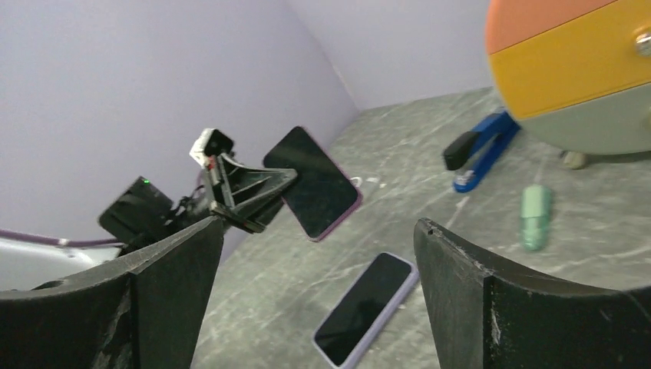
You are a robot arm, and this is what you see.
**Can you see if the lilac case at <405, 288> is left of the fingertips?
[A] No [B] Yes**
A

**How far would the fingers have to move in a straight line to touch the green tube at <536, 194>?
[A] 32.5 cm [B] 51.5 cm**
A

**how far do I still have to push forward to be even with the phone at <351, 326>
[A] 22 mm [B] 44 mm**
B

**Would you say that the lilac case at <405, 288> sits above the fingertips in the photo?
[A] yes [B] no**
B

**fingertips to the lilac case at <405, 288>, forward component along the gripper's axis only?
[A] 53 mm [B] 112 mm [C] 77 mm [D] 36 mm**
C

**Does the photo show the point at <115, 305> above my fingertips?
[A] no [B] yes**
A

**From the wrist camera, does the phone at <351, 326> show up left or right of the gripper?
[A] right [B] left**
A

